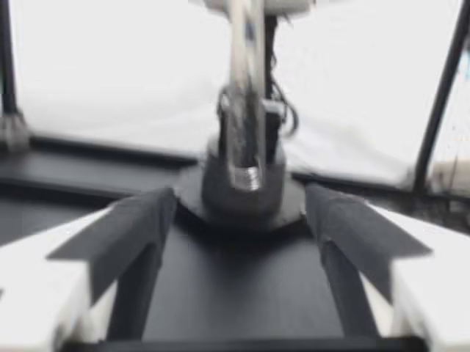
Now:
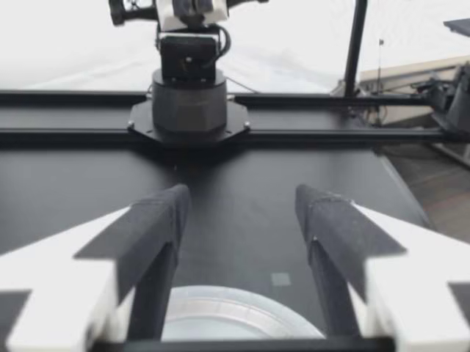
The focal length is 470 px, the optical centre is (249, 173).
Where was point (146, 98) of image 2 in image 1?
[198, 165]
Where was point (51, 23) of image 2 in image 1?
[115, 75]
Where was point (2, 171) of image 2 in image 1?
[32, 229]
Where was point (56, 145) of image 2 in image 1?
[94, 206]
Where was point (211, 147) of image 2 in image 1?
[260, 233]
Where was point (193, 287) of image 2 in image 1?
out of view
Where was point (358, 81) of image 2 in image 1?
[430, 174]
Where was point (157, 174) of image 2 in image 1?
[197, 258]
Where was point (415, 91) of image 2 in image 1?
out of view
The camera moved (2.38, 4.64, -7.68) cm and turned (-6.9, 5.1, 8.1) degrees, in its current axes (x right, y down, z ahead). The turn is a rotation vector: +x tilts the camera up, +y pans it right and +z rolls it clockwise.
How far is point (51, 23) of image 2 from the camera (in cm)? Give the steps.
Match in image 1: (115, 75)
Lens distortion: small
Without the rotation = (115, 75) rotated by (6.9, -5.1, -8.1) degrees = (46, 35)
Disparity in y = 35 - 23 = 12 px
Pixels from centre = 35 - 173 = -138 px
Depth = (focal length * move down - pixels from centre * move ahead) / disparity = (470 * 4.64 - (-138) * (-7.68)) / 12 = (2180.8 - 1059.84) / 12 = 1120.96 / 12 = 93.4 cm
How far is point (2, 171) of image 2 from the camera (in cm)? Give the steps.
Match in image 1: (32, 229)
Lens distortion: small
Without the rotation = (32, 229) rotated by (6.9, -5.1, -8.1) degrees = (-12, 208)
Disparity in y = 208 - 171 = 37 px
Pixels from centre = 208 - 173 = 35 px
Depth = (focal length * move down - pixels from centre * move ahead) / disparity = (470 * 4.64 - 35 * (-7.68)) / 37 = (2180.8 - (-268.8)) / 37 = 2449.6 / 37 = 66.2 cm
